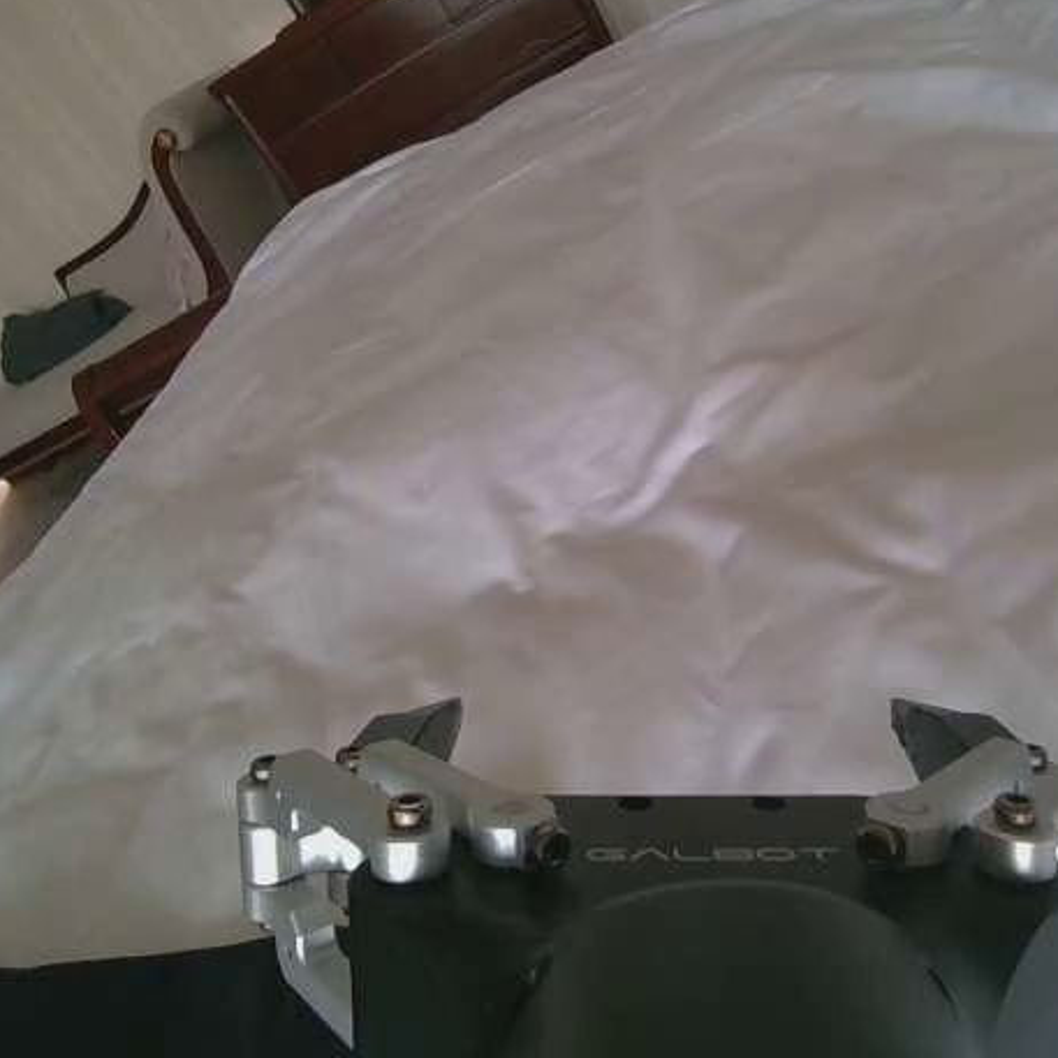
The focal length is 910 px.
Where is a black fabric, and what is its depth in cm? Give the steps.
Location: (40, 339)
Edges: (0, 359), (111, 297)
Size in pixels = sqrt((111 - 0)^2 + (359 - 297)^2) = 127 px
Physical size ≈ 46.7 cm
Distance from the camera = focal length * physical size / size in pixels = 910 * 46.7 / 127 = 334.6 cm
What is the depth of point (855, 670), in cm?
28.8
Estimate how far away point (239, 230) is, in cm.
292.7
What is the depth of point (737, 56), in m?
0.88
